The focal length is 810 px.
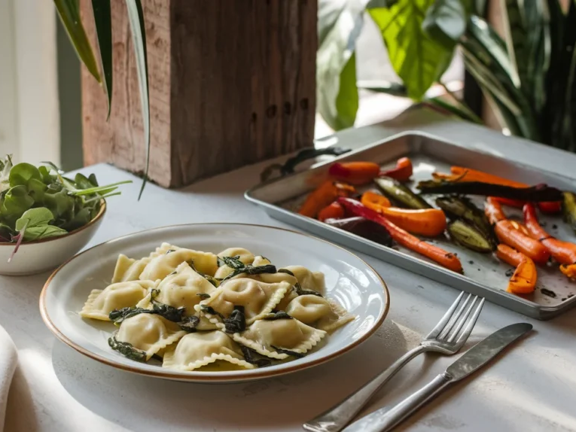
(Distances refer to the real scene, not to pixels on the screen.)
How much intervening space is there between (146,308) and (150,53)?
56 cm

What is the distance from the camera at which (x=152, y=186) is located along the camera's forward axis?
136 centimetres

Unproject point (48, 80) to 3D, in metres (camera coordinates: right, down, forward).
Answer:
(-0.53, -0.30, 1.75)

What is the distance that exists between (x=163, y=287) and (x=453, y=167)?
732mm

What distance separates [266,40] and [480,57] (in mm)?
975

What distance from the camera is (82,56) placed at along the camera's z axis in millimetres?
949

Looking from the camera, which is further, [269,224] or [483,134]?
[483,134]

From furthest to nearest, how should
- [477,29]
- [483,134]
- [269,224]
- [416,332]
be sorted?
[477,29], [483,134], [269,224], [416,332]

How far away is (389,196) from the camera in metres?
1.34

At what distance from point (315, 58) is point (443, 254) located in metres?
0.55

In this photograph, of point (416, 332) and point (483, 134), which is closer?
point (416, 332)

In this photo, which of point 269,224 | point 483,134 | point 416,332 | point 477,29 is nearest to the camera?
point 416,332

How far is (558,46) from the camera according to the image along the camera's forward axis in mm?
2050

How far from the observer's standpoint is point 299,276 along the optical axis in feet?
3.16

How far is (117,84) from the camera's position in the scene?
136cm

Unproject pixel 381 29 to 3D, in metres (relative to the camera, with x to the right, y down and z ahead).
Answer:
(0.22, -0.43, 1.88)

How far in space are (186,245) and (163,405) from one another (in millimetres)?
314

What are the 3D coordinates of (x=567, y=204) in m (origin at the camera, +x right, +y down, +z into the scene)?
(0.44, -0.02, 1.30)

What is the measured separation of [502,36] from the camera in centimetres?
260

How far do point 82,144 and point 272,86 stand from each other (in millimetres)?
615

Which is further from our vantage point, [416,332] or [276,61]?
[276,61]

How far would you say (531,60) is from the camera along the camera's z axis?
208 centimetres

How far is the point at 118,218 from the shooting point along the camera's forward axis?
48.4 inches
